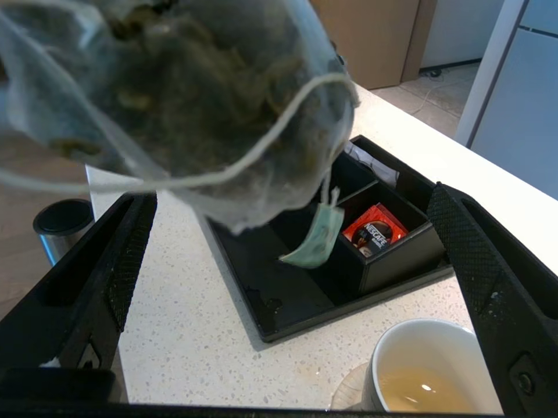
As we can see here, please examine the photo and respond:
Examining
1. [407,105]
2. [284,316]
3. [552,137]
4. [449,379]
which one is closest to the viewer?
[449,379]

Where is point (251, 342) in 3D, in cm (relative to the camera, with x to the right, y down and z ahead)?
(-2.7, 12.5, 34.9)

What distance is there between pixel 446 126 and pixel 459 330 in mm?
2489

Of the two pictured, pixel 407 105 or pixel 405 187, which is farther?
pixel 407 105

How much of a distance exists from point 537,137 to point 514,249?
1710mm

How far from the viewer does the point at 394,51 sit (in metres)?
2.910

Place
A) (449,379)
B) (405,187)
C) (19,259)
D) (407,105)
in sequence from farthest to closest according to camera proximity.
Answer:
(407,105) > (19,259) > (405,187) > (449,379)

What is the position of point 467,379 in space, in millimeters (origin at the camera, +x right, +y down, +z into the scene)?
(128, 117, 258)

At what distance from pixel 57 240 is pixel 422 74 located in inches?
119.10

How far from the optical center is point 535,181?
1.519 metres

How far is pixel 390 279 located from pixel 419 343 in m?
0.124

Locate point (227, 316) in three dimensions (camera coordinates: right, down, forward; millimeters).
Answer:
(-52, 107, 371)

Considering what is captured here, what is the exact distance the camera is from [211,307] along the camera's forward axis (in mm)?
378

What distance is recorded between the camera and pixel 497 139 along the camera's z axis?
5.392ft

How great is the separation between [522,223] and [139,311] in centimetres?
48.0

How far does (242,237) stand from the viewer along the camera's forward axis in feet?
1.510

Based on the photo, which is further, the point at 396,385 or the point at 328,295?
the point at 328,295

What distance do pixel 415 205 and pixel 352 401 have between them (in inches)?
8.46

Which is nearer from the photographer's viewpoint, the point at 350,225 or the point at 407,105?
the point at 350,225

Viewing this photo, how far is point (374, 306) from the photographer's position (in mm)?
389

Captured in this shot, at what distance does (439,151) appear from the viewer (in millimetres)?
634

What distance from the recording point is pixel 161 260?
421 mm

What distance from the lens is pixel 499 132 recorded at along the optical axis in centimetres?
163.3
